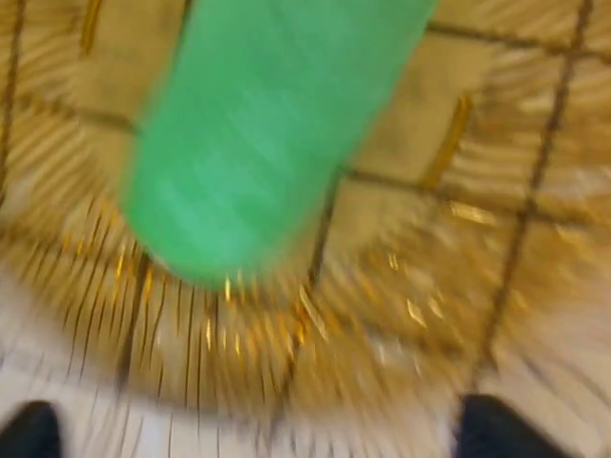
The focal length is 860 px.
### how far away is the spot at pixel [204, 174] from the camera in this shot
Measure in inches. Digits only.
7

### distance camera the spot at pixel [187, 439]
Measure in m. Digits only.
0.25

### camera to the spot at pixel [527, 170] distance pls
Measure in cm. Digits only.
22

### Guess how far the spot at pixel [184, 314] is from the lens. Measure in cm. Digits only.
24

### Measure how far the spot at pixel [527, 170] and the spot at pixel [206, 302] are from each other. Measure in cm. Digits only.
9

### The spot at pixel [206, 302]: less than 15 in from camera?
Yes

